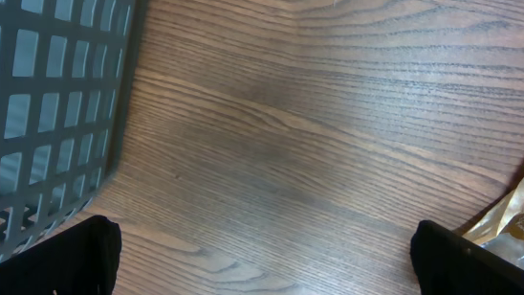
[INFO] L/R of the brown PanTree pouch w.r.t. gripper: right
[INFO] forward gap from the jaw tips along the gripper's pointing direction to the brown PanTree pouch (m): 0.109
